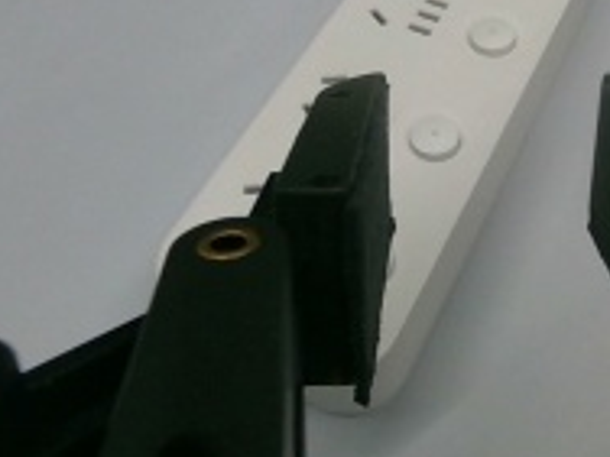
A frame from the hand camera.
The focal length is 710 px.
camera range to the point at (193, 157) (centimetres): 24.9
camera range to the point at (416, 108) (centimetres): 20.6
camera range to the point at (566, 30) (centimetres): 22.8
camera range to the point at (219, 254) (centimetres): 8.0
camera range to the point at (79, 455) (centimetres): 7.4
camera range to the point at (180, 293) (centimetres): 7.3
